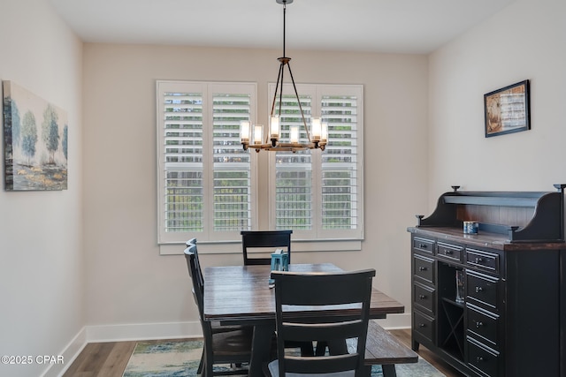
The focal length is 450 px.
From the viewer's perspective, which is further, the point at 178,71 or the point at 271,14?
the point at 178,71

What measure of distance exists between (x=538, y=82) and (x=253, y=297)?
7.88ft

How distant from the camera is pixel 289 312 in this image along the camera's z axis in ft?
7.62

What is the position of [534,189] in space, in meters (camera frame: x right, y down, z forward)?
(1.74, 0.01, 3.14)

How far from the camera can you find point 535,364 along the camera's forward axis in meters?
2.77

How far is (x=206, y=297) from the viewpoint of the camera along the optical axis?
8.87ft

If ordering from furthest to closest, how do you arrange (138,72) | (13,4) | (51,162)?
(138,72)
(51,162)
(13,4)

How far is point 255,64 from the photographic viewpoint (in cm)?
446

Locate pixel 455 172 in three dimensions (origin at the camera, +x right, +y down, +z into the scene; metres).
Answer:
(1.60, -0.15, 4.20)

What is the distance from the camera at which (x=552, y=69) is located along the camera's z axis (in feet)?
9.80

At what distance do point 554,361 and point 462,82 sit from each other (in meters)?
2.40

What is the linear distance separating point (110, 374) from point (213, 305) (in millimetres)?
1550

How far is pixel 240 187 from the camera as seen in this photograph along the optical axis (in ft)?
14.5

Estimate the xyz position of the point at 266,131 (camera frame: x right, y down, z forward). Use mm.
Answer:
(-163, -563, 4523)

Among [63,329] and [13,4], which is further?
[63,329]

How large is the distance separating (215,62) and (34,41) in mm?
1729

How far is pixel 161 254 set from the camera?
4.34m

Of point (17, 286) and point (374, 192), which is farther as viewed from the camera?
point (374, 192)

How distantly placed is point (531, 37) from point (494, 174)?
1.04 m

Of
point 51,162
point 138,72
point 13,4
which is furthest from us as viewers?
point 138,72

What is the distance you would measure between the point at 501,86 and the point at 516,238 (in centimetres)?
137

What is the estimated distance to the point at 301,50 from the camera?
452cm

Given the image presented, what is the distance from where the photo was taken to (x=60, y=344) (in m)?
3.53
